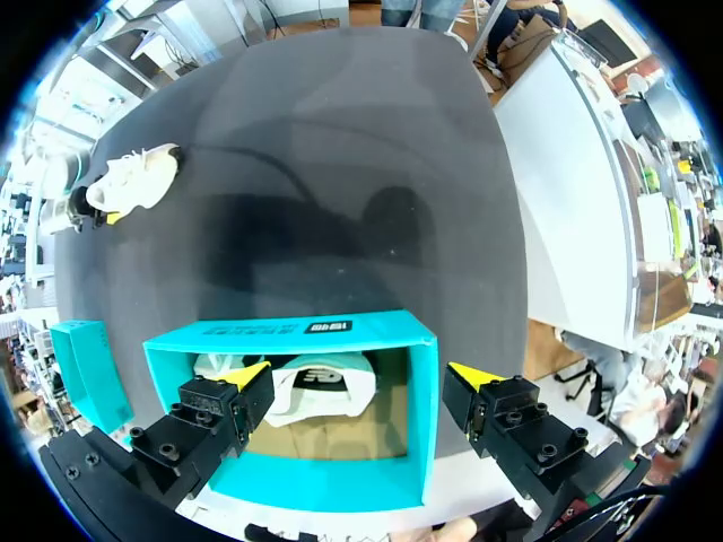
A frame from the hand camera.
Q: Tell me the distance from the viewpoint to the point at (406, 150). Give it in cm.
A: 34.5
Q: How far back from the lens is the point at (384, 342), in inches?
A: 8.6
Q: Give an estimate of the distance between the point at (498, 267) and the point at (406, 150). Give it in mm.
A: 246
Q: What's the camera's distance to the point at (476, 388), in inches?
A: 3.0
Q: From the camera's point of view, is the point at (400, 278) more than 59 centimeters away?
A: no
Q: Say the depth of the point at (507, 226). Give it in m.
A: 0.352
